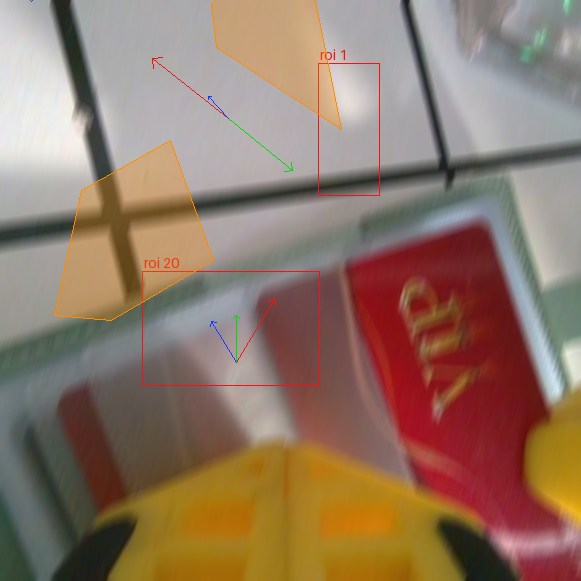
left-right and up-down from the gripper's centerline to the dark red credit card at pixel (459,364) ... Right by 4 centimeters / up by 1 centimeter
